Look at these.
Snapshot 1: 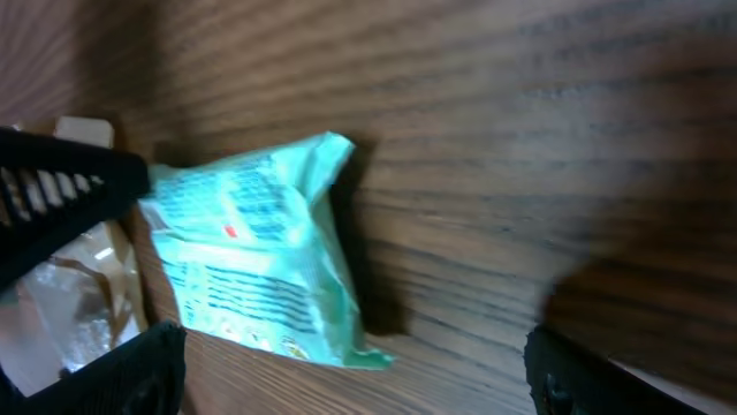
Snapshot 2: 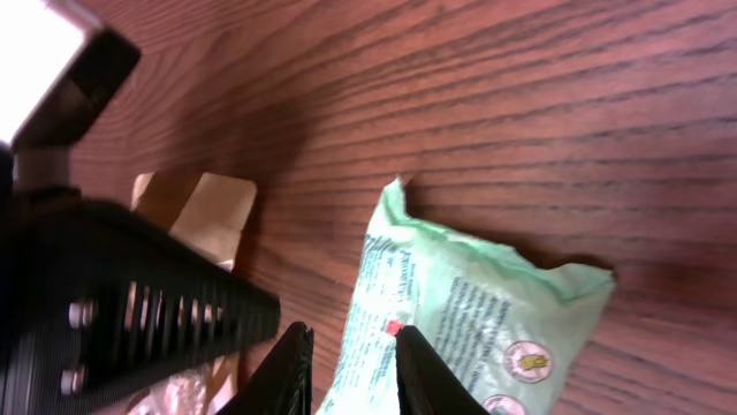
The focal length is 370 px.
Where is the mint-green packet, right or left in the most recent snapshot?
right
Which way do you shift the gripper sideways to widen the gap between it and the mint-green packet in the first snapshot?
right
